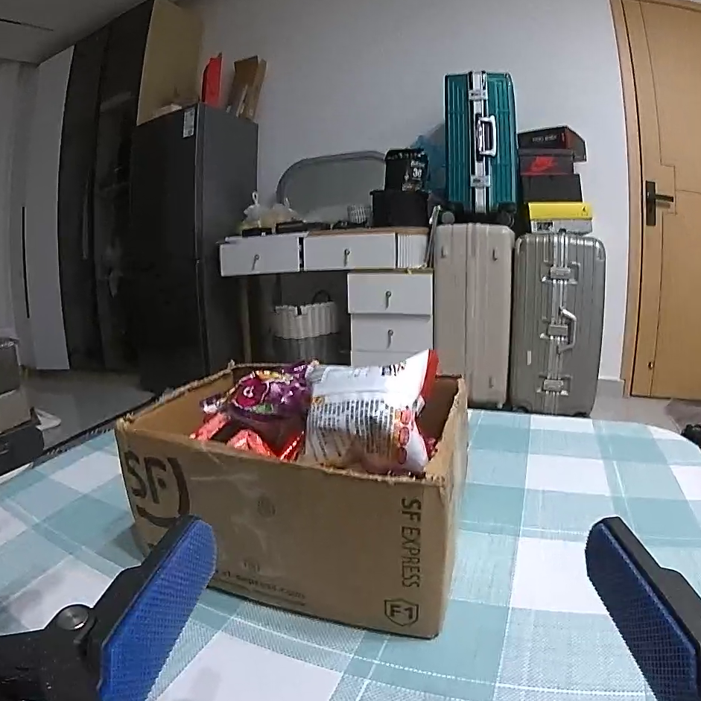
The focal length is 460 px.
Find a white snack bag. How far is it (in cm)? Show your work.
Location: (360, 408)
Edges: (309, 410), (417, 412)
Apparent size = sqrt((417 - 309)**2 + (412 - 410)**2) = 108 px
Physical size ~ 6.2 cm
Distance from the camera = focal length * physical size / apparent size = 460 * 6.2 / 108 = 26.4 cm
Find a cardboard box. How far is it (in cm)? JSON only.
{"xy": [348, 547], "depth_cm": 21.8}
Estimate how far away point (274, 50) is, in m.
2.159
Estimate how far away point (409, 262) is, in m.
1.871
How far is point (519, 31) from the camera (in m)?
1.884
